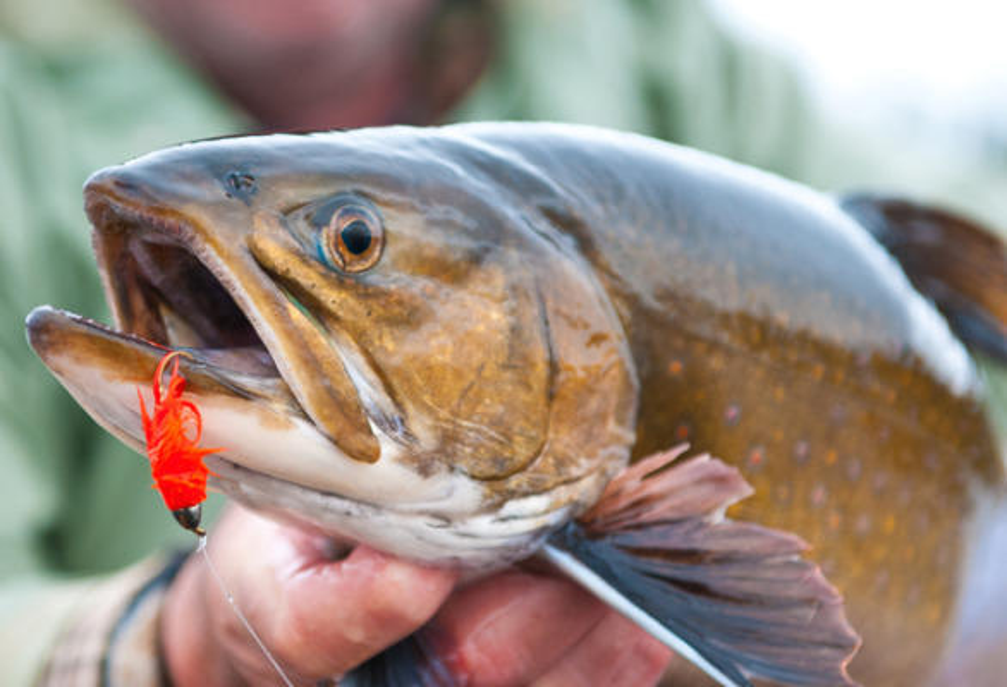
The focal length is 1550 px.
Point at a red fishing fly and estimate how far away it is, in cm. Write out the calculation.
Position in the image: (176, 442)
Opposite edges: (162, 358), (188, 528)
Size in the image = √((188 - 162)² + (528 - 358)²) = 172 px
Actual size ≈ 3.5 cm
Depth = focal length × actual size / size in the image = 1550 × 3.5 / 172 = 31.5 cm
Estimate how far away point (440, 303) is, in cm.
34.5
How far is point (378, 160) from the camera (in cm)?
34.9
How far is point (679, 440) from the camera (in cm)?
38.2
